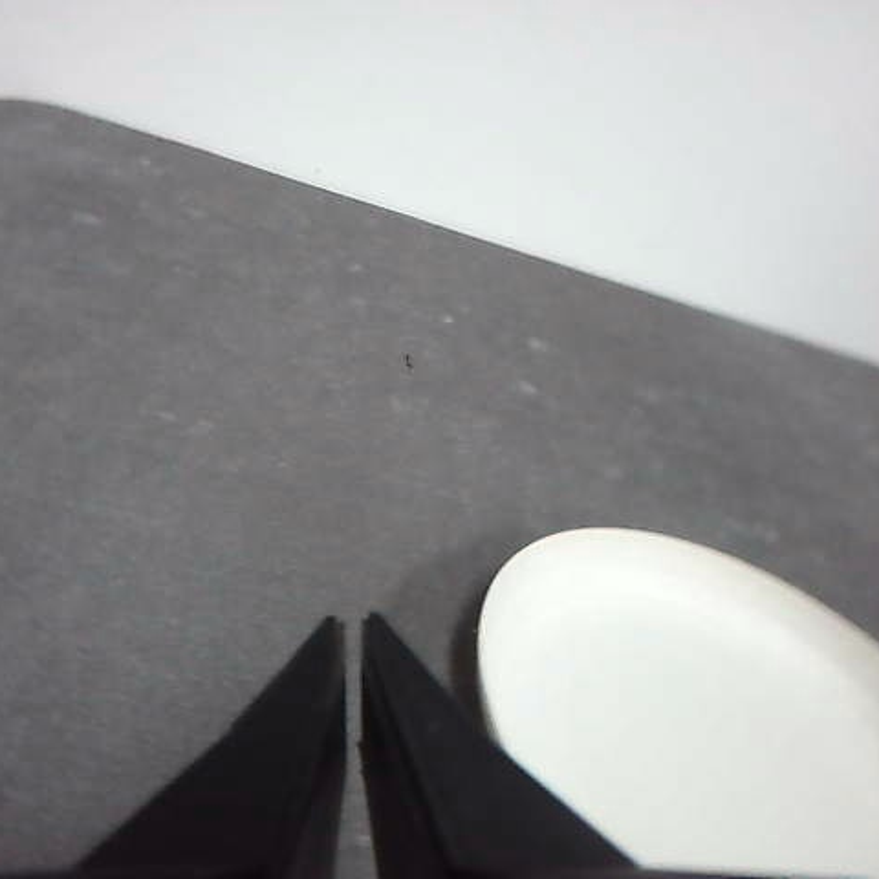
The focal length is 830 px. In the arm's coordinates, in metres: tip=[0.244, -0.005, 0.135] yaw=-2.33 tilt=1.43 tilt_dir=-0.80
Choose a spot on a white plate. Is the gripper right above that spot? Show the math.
White plate: pixel (689, 715)
Going straight down, the gripper lands: below the picture
Gap right in the picture ≈ 0.161 m
Gap up in the picture ≈ 0.127 m
Picture right, in the arm's axes = (cos(yaw), sin(yaw)) = (cos(-2.33), sin(-2.33)) = (-0.688, -0.725)
Picture up, in the arm's axes = (-sin(yaw), cos(yaw)) = (0.725, -0.688)
Move = gap right × picture right + gap up × picture up = 0.161 × (-0.688, -0.725) + 0.127 × (0.725, -0.688) = (-0.019, -0.204) m
New position = tip + move = (0.244, -0.005) + (-0.019, -0.204) = (0.225, -0.209) m
Distance to move = √((-0.019)² + (-0.204)²) = 0.205 m
Lined up (within 0.02 m)? 0.205 ≥ 0.02, so no
